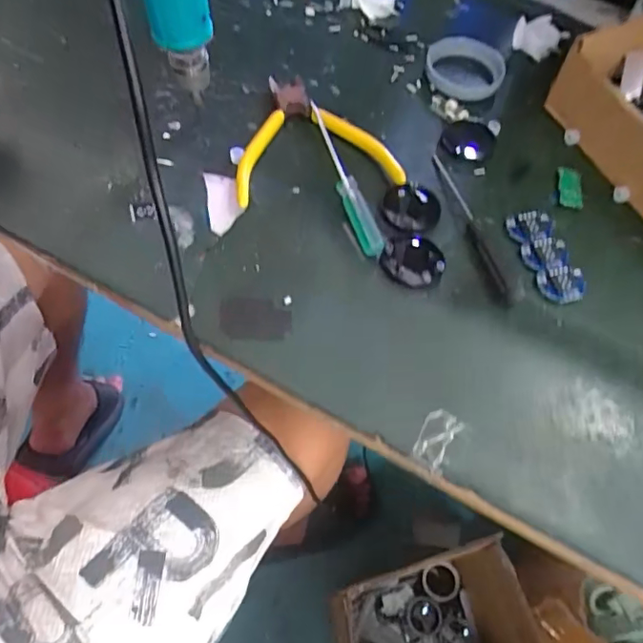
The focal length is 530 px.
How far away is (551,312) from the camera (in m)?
0.317

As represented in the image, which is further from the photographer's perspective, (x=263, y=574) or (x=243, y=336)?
(x=263, y=574)

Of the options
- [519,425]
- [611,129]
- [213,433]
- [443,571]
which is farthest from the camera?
[443,571]

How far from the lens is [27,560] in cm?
40.7

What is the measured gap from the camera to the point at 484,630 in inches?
33.07

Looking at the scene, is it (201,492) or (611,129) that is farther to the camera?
(201,492)

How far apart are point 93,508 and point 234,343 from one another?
24.2 cm

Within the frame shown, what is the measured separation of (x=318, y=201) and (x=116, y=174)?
0.131 metres

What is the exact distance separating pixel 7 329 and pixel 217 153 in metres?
0.322

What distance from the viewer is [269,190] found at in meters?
0.345

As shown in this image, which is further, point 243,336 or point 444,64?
point 444,64

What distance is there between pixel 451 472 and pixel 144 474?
0.295m

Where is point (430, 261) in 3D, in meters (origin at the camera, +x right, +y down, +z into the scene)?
(0.067, -0.036, 0.326)

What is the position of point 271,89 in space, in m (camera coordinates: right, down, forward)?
(-0.036, -0.165, 0.380)

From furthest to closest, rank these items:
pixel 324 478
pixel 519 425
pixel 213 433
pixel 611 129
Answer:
pixel 324 478 → pixel 213 433 → pixel 611 129 → pixel 519 425

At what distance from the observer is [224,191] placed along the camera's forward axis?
34.5 cm

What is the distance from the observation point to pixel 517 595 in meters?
0.672

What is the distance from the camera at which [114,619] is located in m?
0.395

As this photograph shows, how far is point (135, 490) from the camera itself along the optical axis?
17.47 inches

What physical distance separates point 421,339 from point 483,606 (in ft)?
2.382

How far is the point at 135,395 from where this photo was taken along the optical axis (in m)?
1.072

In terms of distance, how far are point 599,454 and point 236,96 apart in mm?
325

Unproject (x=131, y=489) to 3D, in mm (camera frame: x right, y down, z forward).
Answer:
(-159, 140, 446)
